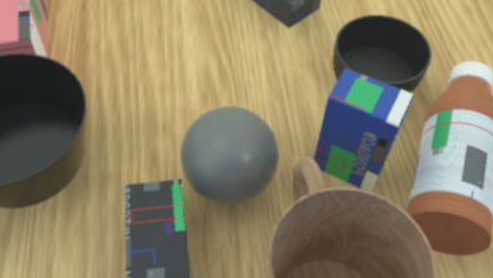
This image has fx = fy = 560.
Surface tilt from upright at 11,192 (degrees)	12
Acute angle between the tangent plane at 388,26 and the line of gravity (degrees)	3
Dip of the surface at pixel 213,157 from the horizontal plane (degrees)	39
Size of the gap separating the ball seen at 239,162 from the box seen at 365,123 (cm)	2.9
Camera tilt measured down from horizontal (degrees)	55
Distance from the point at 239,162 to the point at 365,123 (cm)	8.1
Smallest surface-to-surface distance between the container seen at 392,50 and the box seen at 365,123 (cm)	4.1
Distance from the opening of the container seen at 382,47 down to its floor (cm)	3.0
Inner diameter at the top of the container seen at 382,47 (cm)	7.0
